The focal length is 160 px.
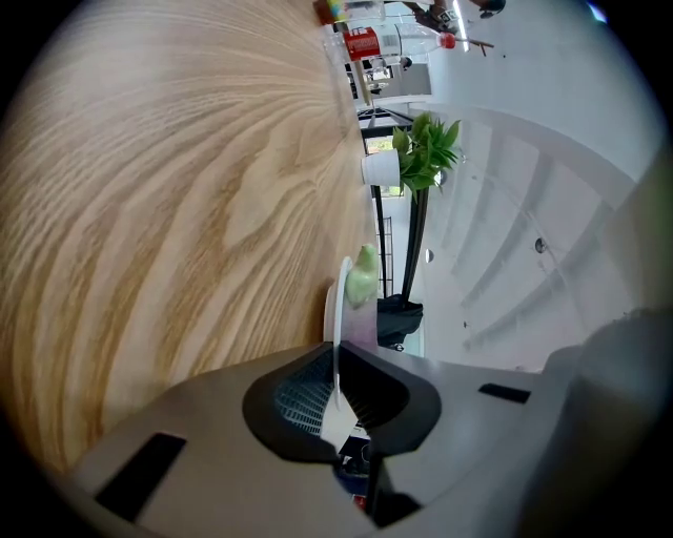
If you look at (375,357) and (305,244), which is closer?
(375,357)

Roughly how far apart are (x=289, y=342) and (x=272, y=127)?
0.418 ft

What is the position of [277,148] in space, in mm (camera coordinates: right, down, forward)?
(-34, -69, 76)

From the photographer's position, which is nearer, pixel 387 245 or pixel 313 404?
pixel 313 404

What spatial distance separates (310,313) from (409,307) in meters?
1.439

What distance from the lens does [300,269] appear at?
10.4 centimetres

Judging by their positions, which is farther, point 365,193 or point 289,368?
point 365,193

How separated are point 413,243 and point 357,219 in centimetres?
72.9

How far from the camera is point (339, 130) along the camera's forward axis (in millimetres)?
191

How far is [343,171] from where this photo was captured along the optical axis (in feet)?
0.683

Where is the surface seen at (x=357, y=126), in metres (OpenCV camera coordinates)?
(0.055, -0.378, 0.340)

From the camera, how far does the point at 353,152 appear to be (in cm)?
28.2

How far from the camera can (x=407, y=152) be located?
313 millimetres

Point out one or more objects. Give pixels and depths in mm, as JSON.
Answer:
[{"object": "eggplant", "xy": [362, 278], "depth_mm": 122}]

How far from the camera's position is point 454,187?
381.4 centimetres

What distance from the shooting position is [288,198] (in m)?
0.091

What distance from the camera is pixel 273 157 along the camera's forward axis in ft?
0.244

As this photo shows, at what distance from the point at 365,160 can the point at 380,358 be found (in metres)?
0.441
